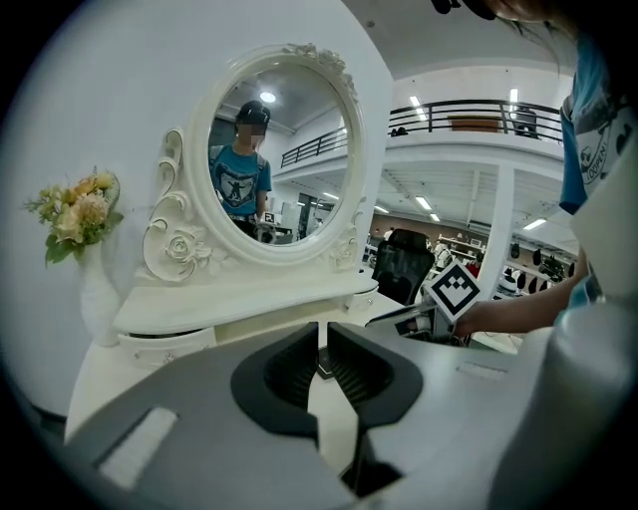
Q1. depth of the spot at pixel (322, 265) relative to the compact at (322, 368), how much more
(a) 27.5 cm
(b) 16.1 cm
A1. (a)

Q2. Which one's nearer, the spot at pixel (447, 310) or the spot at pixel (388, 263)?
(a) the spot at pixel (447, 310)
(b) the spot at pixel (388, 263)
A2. (a)

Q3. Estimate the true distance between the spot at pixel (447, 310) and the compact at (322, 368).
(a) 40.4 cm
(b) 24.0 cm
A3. (b)

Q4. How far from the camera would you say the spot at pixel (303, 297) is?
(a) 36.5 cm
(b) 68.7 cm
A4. (a)

